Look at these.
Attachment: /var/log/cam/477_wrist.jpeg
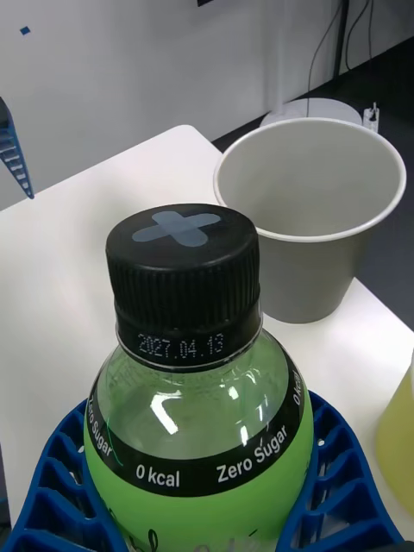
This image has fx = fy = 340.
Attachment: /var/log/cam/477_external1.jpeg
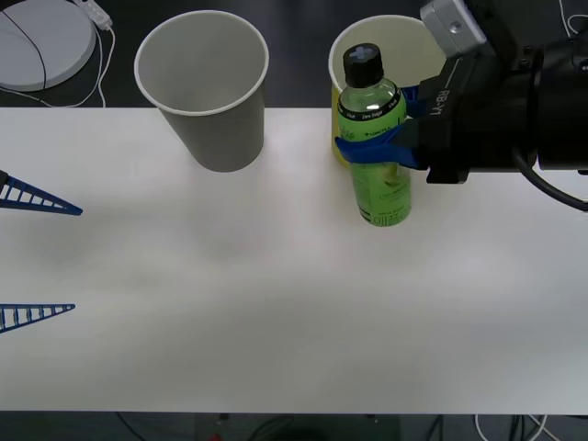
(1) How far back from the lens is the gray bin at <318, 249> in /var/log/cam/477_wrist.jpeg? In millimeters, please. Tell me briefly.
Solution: Roughly 340 mm.
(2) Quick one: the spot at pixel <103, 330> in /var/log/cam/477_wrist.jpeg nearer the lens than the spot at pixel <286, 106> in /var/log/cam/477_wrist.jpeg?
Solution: Yes.
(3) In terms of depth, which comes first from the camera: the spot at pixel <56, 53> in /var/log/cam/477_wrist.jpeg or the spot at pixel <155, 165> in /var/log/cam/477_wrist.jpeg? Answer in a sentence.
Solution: The spot at pixel <155, 165> in /var/log/cam/477_wrist.jpeg is closer to the camera.
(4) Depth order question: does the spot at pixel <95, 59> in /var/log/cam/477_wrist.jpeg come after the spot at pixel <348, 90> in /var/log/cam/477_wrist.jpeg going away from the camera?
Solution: No.
